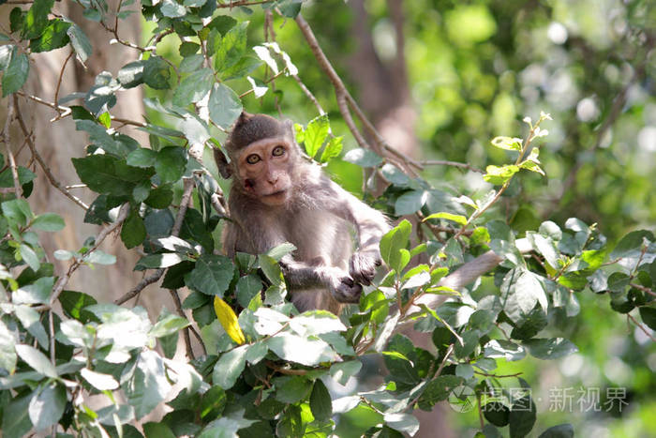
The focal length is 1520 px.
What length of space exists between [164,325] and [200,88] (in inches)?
47.8

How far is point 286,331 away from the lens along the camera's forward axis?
16.4 ft

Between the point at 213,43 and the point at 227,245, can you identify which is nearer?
the point at 213,43

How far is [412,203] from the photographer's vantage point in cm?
768

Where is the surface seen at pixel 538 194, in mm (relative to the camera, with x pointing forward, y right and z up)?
(13961, 1937, 224)

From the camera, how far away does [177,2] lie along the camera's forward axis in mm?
6121

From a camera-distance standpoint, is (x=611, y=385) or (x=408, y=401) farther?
(x=611, y=385)

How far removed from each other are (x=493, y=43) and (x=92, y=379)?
13.2 m

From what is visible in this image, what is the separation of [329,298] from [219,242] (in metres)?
0.82

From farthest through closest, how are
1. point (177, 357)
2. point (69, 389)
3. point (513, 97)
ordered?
point (513, 97) → point (177, 357) → point (69, 389)

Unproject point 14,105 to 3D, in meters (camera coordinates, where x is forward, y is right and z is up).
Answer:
(6.85, -1.42, 0.51)

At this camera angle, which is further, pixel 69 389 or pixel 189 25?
pixel 189 25

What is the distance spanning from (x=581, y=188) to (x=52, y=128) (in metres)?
5.95

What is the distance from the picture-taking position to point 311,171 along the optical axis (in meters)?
9.33

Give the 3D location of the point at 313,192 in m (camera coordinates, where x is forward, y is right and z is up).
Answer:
(9.25, -0.09, 0.16)

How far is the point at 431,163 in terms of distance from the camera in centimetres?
880

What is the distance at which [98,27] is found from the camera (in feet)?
35.6

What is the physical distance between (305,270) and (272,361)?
2.77 metres

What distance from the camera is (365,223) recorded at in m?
8.80

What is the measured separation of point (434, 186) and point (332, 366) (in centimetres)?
419

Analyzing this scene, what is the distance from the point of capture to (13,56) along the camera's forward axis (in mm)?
5914

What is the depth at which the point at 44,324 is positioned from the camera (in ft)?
17.0

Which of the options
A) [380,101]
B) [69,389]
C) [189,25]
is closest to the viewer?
[69,389]
